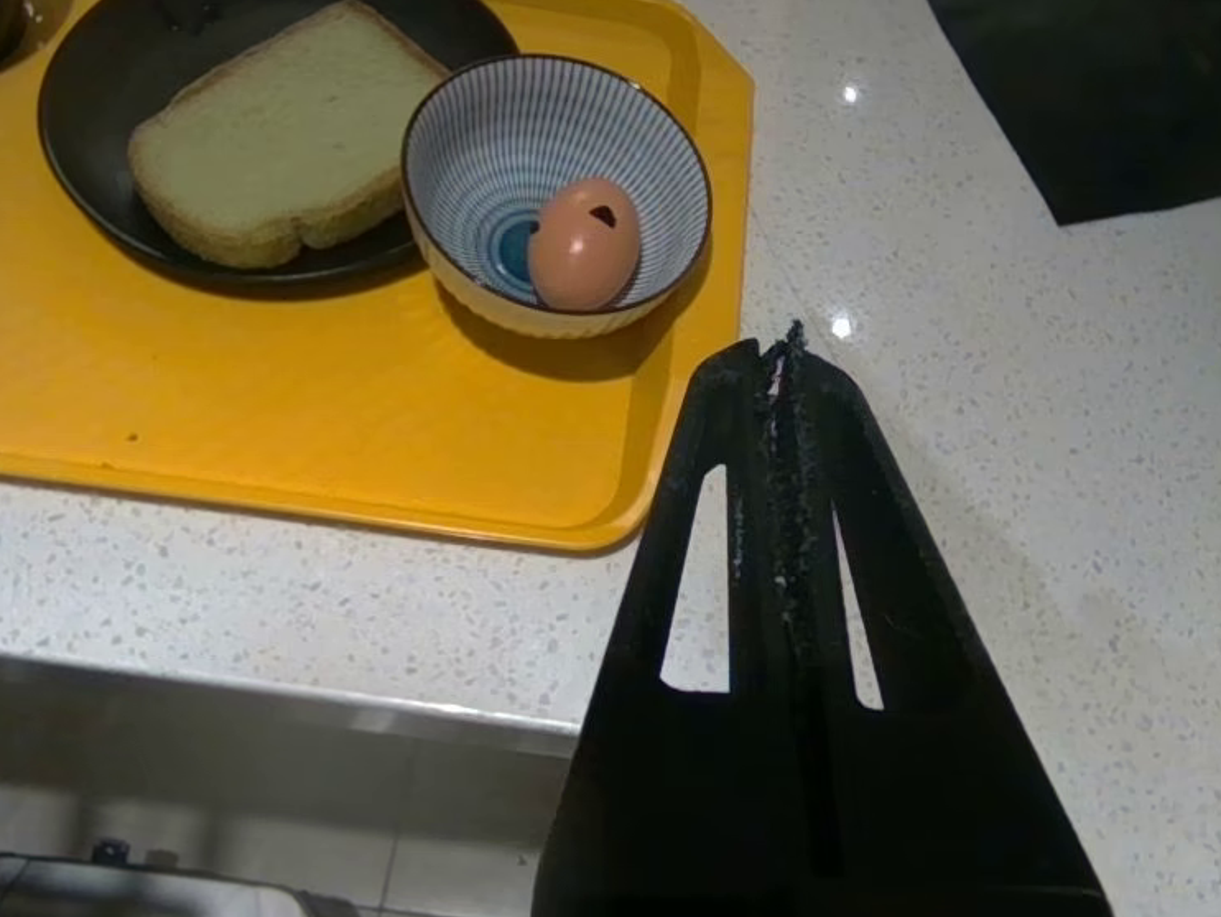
The distance from the camera to the egg comes out to 15.5 inches.
A grasp on the egg requires a jaw opening of about 1.6 inches.
